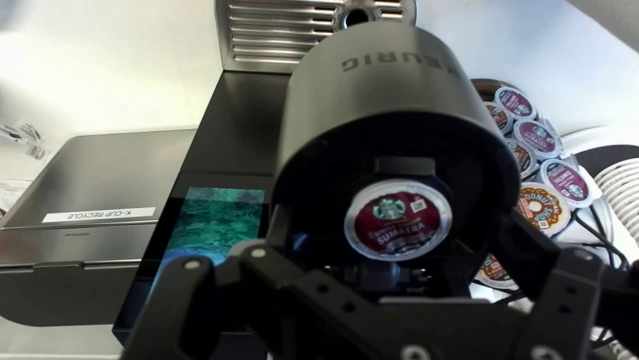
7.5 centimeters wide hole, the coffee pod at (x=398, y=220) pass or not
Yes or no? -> yes
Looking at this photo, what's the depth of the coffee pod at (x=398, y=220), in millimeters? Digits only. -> 170
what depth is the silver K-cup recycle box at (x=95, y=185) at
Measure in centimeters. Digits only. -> 42.4
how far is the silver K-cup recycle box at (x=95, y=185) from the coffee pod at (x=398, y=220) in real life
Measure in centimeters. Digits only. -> 39.2
